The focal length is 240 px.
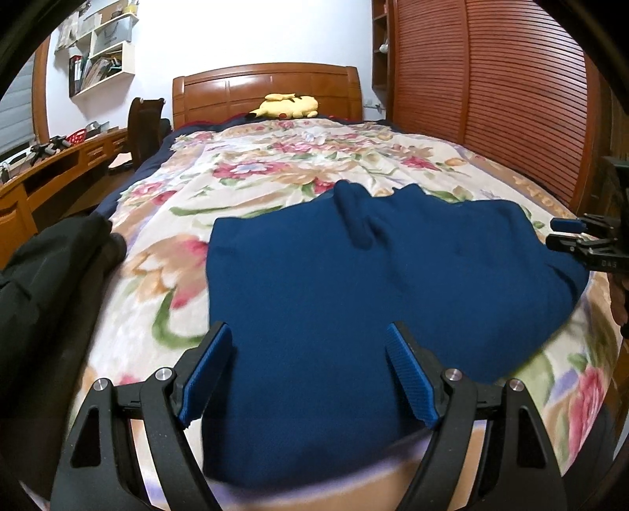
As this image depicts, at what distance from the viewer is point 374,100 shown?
159.9cm

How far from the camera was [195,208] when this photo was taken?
38.3 cm

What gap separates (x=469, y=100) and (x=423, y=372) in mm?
1255

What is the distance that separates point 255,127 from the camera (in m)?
1.192

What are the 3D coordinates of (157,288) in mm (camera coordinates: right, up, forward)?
(-163, -27, 226)

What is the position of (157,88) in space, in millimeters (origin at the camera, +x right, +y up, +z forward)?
(-1084, 1257, 1138)

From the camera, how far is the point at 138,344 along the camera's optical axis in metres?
0.168

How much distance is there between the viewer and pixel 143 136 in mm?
863

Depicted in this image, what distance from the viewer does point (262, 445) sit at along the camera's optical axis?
0.331ft

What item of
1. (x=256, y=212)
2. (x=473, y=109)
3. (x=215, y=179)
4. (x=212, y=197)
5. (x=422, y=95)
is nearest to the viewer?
(x=256, y=212)

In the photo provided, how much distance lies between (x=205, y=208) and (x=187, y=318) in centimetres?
23.9

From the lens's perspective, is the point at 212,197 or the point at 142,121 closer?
the point at 212,197

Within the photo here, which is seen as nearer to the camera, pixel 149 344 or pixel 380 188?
pixel 149 344

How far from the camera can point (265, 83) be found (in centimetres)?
130.9

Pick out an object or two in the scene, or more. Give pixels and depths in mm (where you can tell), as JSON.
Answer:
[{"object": "dark garment", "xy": [51, 267]}, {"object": "blue garment", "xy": [374, 275]}, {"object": "floral bedspread", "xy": [275, 165], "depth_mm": 591}]

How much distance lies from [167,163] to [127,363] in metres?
0.873

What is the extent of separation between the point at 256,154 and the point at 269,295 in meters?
0.663

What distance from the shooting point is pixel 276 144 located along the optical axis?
0.853 meters
